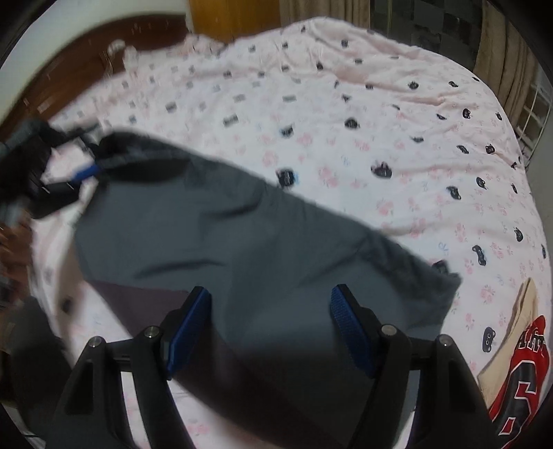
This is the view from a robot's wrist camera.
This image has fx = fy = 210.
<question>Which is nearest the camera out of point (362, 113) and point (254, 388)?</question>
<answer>point (254, 388)</answer>
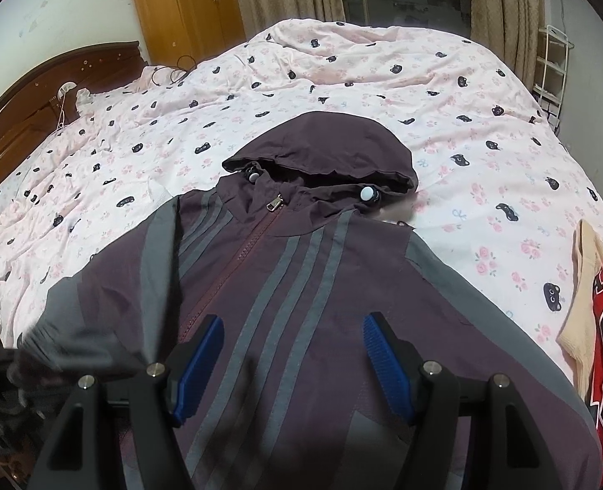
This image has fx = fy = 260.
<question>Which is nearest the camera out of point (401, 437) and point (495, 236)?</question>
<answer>point (401, 437)</answer>
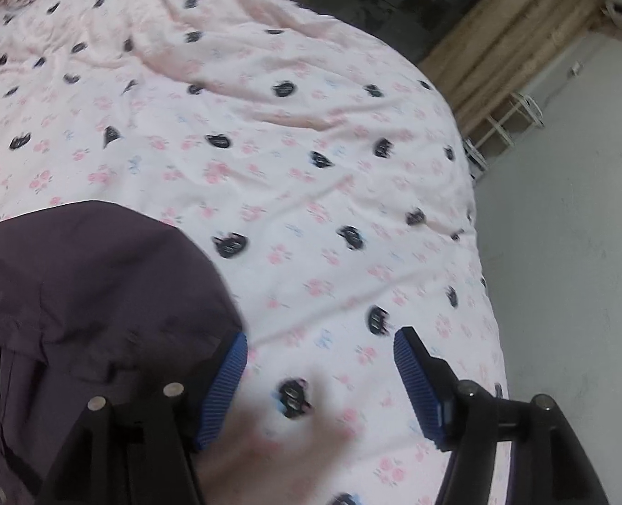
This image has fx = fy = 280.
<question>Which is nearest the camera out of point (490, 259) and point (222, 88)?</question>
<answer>point (222, 88)</answer>
